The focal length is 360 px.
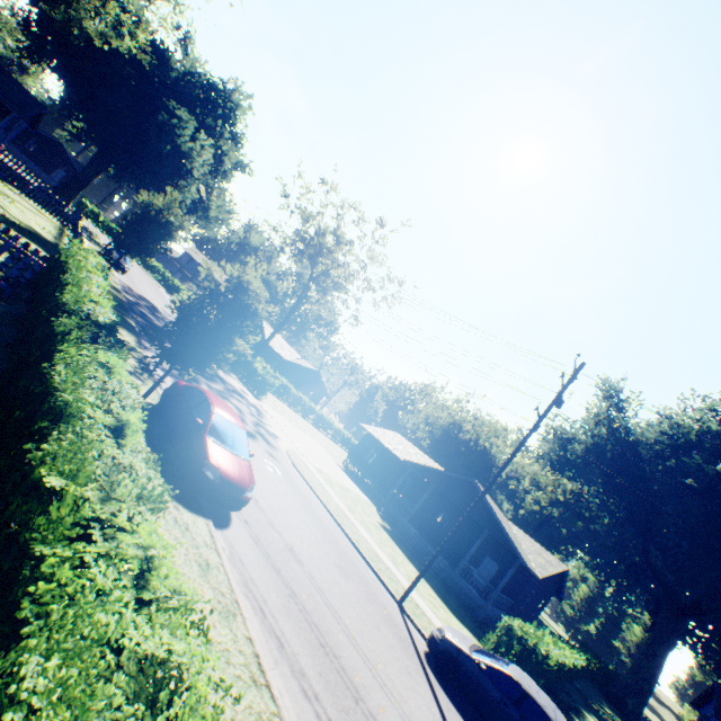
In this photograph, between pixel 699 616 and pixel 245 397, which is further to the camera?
pixel 699 616

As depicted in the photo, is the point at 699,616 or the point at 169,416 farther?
the point at 699,616

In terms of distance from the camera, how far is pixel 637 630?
72438 millimetres

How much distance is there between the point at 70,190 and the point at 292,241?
88.1 feet

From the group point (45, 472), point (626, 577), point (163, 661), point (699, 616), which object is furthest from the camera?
point (626, 577)

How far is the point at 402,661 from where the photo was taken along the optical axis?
374 inches

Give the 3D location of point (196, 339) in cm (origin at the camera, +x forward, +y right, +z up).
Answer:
(1022, -465, 59)

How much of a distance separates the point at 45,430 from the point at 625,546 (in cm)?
5729

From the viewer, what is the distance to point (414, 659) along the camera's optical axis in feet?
33.4

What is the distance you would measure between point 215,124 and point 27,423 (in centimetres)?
5776

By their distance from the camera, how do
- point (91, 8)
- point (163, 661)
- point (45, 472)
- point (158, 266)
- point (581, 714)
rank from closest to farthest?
1. point (163, 661)
2. point (45, 472)
3. point (581, 714)
4. point (91, 8)
5. point (158, 266)

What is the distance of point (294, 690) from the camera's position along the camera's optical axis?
5781 millimetres

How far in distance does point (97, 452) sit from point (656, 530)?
48.7 metres

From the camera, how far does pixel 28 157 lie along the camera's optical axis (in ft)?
206

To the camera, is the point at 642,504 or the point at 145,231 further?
the point at 642,504

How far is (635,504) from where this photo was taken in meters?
40.1

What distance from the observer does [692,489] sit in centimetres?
3638

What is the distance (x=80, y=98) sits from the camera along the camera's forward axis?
3522 centimetres

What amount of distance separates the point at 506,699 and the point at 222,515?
9.08 m

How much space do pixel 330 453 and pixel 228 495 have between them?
30717 millimetres

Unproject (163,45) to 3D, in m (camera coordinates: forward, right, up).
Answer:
(44.72, -24.39, 39.06)

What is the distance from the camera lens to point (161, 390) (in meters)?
13.5

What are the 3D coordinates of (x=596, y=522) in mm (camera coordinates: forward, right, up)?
(46031, 30136, -20642)
